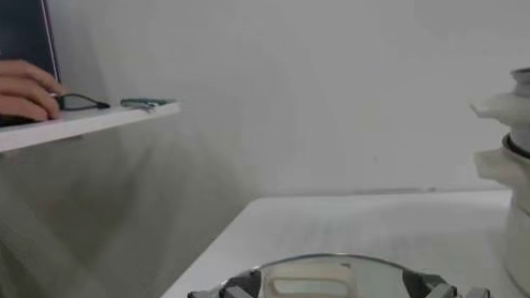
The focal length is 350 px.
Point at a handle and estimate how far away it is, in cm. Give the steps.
Pixel: (498, 167)
Edges: (497, 181), (506, 154)
Size in pixels = √((506 − 497)² + (181 − 154)²) = 28 px
True size ≈ 2.8 cm
Depth = focal length × true size / size in pixels = 350 × 2.8 / 28 = 35.0 cm
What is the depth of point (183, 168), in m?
0.748
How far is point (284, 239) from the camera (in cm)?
53.2
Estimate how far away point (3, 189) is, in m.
0.841
